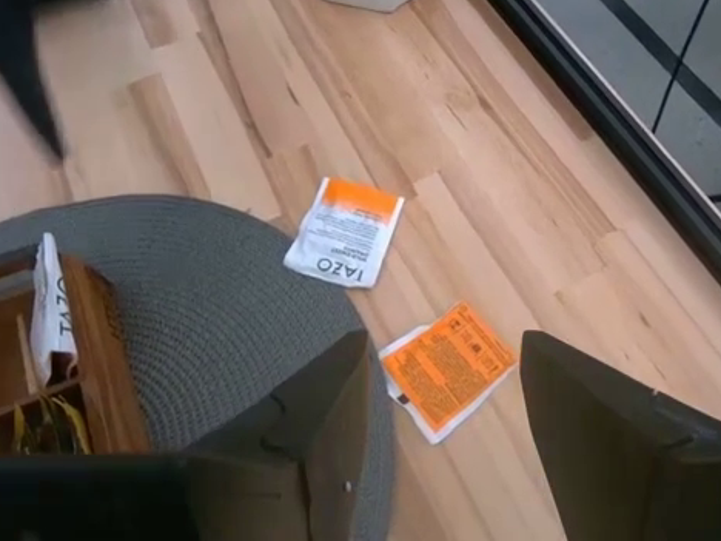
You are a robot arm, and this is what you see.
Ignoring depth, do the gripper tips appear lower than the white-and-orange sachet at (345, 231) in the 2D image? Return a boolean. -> true
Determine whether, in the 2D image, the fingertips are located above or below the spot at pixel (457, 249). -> below
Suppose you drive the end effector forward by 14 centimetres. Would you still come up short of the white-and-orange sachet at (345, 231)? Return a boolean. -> true
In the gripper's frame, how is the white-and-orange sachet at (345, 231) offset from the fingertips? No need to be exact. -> left: 5 centimetres, down: 4 centimetres, forward: 24 centimetres
